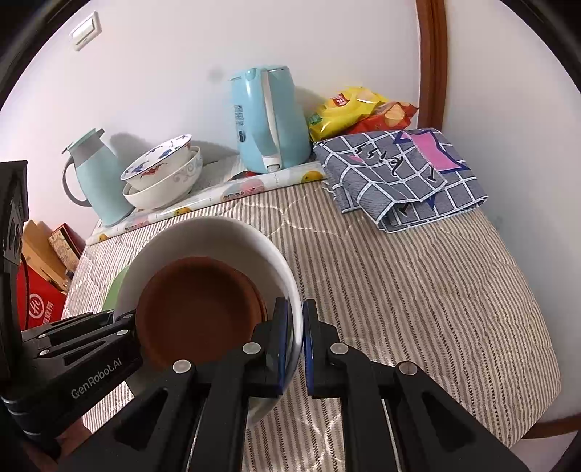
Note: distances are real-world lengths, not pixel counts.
[INFO] distance between pixel x=366, y=248 and pixel x=269, y=90: 27.2 centimeters
[INFO] line length pixel x=117, y=137 to pixel x=287, y=292: 61.7 centimeters
[INFO] nearer item, pixel x=287, y=292 vs pixel x=269, y=90: pixel x=287, y=292
[INFO] more distant of pixel x=260, y=297 / pixel x=257, y=215: pixel x=257, y=215
[INFO] pixel x=366, y=248 depth (from camera): 28.5 centimeters
[INFO] farther from lens, pixel x=378, y=180 or pixel x=117, y=137: pixel x=117, y=137
